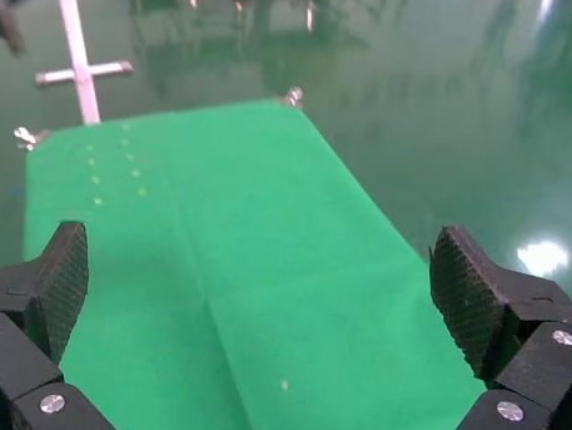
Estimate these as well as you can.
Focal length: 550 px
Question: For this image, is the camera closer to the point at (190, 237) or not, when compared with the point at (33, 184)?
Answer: Yes.

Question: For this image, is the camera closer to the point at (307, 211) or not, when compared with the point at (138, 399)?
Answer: No.

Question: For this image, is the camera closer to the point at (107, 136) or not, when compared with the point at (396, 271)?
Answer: No.

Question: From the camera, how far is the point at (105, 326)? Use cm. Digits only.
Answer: 80.8

